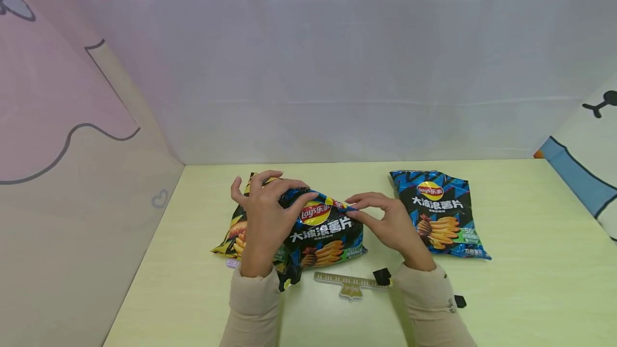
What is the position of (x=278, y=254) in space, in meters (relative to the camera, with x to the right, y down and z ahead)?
(-0.063, 0.180, 0.458)

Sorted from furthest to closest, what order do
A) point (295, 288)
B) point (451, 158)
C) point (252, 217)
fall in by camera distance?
point (451, 158) → point (295, 288) → point (252, 217)

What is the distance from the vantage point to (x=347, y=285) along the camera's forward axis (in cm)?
43.8

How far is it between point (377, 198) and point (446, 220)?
7.98 inches

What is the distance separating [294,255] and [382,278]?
0.516 feet

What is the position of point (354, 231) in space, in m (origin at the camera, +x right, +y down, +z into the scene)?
(0.082, 0.117, 0.420)

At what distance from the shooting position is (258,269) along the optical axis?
312 mm

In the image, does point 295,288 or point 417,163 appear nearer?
point 295,288

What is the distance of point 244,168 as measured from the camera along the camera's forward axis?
647 millimetres

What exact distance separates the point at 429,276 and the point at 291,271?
0.680 feet

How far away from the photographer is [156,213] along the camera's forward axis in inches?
21.55

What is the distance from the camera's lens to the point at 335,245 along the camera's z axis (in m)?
0.426

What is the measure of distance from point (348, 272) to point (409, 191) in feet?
0.792

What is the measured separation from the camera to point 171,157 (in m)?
0.598

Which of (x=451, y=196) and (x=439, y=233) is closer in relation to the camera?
(x=439, y=233)

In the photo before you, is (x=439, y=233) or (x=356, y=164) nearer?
(x=439, y=233)

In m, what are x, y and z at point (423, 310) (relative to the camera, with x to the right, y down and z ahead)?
(0.165, 0.221, 0.333)

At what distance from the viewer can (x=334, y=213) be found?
405mm

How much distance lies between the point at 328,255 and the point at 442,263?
232mm

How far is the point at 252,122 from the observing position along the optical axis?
58.9 cm

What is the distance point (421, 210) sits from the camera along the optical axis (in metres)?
0.497

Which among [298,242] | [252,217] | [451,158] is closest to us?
[252,217]

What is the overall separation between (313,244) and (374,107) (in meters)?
0.391
